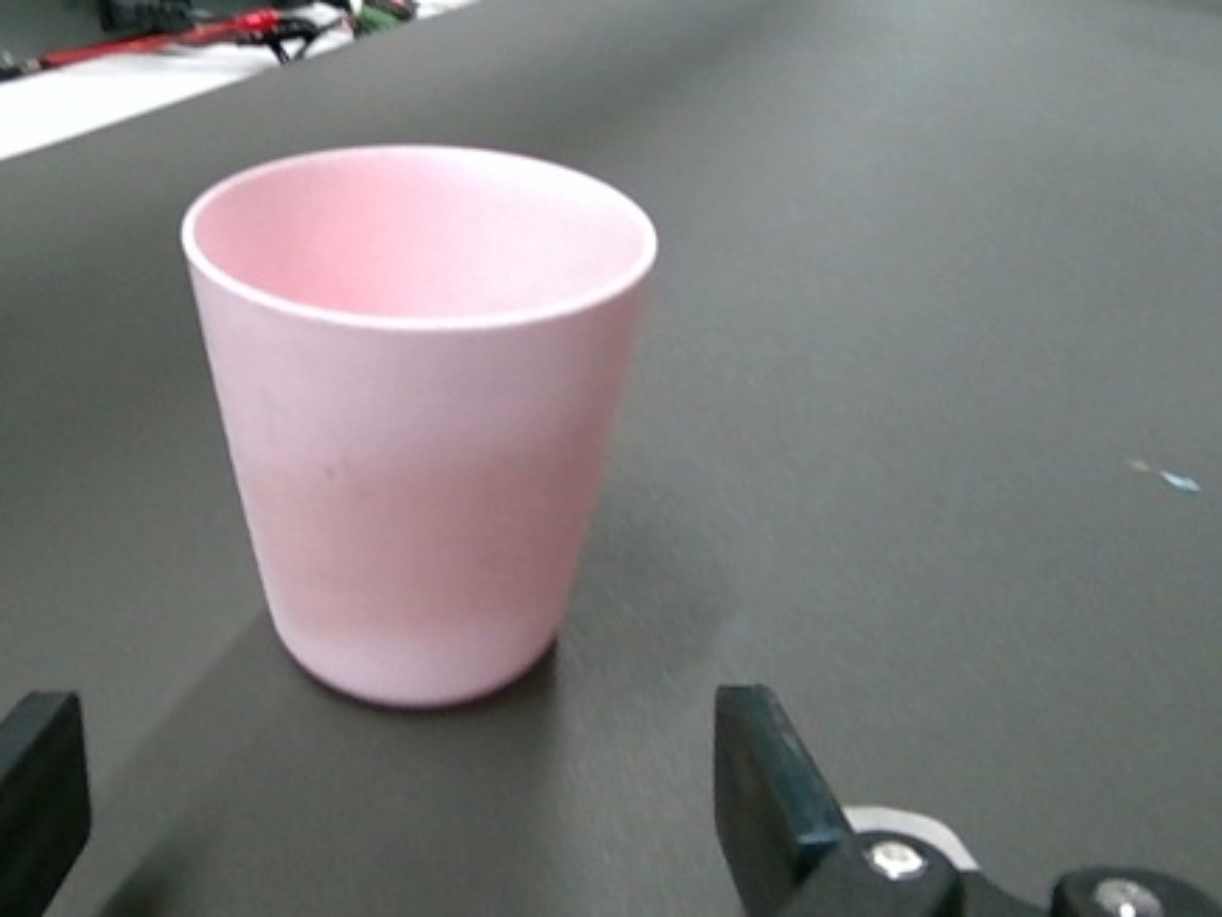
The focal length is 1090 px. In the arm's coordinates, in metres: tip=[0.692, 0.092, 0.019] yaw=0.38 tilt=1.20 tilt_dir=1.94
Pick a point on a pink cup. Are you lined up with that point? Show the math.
Pink cup: at (419, 413)
Going straight down, the gripper lands at: (408, 823)
Offset right in the picture: about 0.002 m
Offset up in the picture: about 0.011 m
Picture right, in the arm's axes = (cos(yaw), sin(yaw)) = (cos(0.38), sin(0.38)) = (0.929, 0.371)
Picture up, in the arm's axes = (-sin(yaw), cos(yaw)) = (-0.371, 0.929)
Move = offset right * picture right + offset up * picture up = 0.002 * (0.929, 0.371) + 0.011 * (-0.371, 0.929) = (-0.002, 0.011) m
Goal = tip + move = (0.692, 0.092) + (-0.002, 0.011) = (0.690, 0.103) m
Distance to move = sqrt((-0.002)^2 + 0.011^2) = 0.011 m
Lined up (within 0.02 m)? 0.011 < 0.02, so yes
